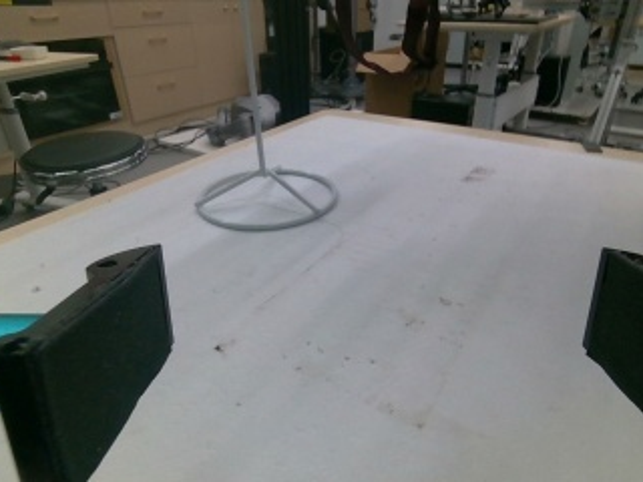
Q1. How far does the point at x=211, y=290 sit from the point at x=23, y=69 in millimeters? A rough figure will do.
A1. Approximately 1441 mm

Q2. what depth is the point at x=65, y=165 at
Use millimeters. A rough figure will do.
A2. Approximately 1101 mm

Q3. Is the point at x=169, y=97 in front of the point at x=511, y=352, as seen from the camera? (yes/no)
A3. No

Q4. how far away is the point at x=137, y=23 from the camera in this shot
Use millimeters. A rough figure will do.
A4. Approximately 2602 mm

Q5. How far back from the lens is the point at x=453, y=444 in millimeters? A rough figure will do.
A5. Approximately 197 mm

